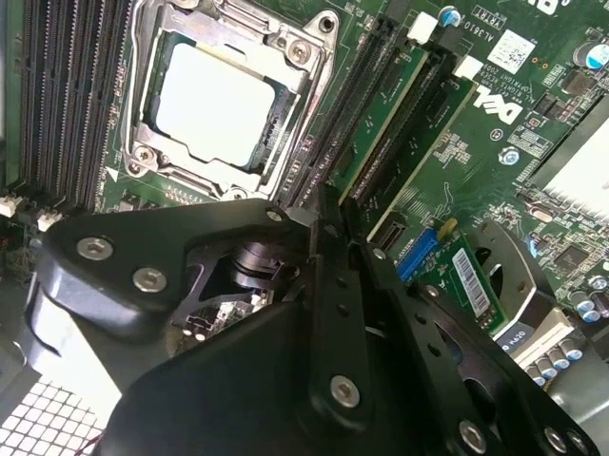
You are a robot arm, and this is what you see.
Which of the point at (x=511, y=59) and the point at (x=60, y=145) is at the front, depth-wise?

the point at (x=511, y=59)

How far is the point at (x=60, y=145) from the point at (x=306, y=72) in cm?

12.4 cm

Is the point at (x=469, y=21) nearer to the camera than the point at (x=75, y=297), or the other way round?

the point at (x=75, y=297)

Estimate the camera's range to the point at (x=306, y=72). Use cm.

14.7 cm

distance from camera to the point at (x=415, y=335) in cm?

8.8 cm

